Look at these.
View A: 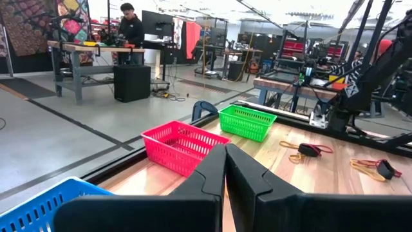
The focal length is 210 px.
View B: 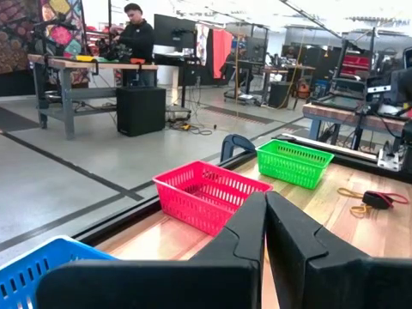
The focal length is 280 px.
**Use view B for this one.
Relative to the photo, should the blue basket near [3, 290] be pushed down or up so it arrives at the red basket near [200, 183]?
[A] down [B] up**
[B] up

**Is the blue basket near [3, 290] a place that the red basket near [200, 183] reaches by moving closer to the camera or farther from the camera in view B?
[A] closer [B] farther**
[A] closer

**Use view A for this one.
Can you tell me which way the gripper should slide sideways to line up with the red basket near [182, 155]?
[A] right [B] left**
[B] left

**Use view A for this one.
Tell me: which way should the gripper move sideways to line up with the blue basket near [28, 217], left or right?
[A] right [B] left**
[B] left

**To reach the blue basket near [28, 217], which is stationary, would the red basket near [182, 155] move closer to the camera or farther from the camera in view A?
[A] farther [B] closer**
[B] closer

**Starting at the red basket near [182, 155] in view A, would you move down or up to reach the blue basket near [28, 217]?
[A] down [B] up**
[A] down

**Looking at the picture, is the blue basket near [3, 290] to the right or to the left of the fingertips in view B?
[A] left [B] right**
[A] left

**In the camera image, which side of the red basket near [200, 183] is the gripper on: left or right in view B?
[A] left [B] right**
[B] right

